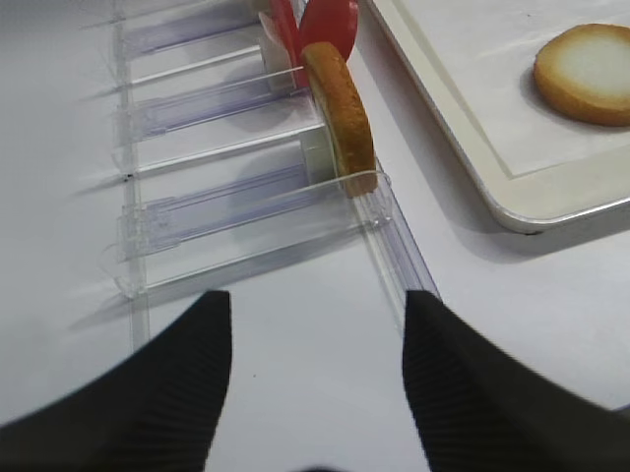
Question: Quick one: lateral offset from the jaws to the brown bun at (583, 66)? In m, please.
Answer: right: 0.200 m

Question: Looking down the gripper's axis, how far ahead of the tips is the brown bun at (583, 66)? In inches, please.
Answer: ~10.7 in

